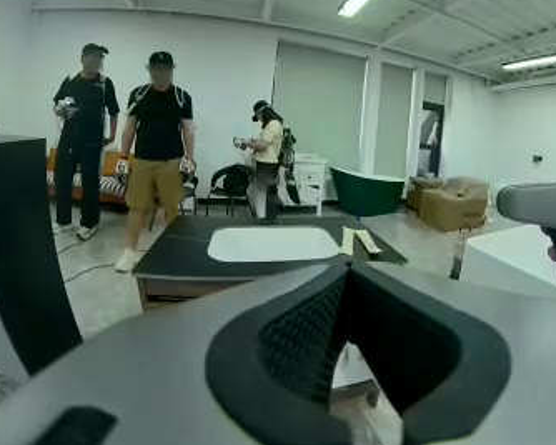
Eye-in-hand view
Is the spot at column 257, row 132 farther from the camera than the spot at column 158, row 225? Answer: yes
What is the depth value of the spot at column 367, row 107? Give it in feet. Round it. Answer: 12
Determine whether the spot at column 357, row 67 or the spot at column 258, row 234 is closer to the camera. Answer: spot at column 258, row 234
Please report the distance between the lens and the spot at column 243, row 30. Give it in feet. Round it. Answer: 10
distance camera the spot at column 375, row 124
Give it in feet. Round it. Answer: 12
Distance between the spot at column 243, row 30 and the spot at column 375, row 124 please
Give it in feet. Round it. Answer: 8
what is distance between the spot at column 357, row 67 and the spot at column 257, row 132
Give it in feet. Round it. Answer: 6
